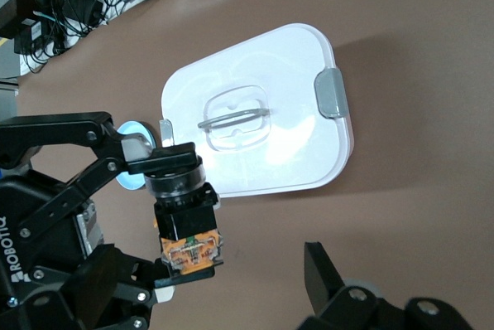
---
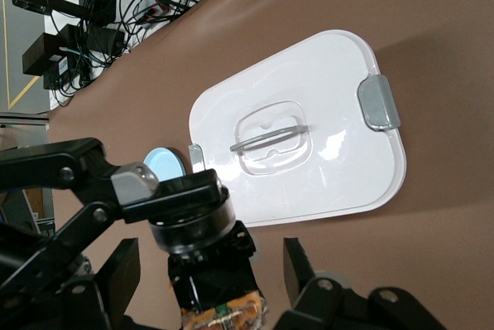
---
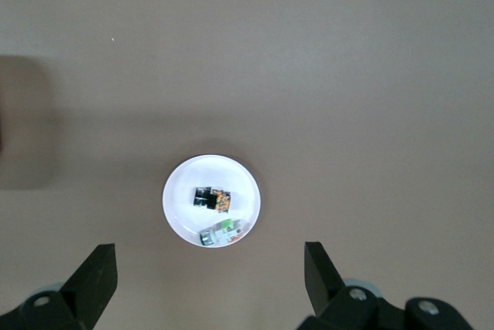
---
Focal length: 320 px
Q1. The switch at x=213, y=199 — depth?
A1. 60.0 cm

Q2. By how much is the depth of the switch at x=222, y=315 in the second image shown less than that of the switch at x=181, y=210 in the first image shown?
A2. 6.0 cm

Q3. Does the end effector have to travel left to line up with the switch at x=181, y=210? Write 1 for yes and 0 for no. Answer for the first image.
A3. 1

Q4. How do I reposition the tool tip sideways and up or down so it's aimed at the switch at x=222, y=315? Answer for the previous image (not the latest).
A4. right: 0.7 cm / down: 0.9 cm

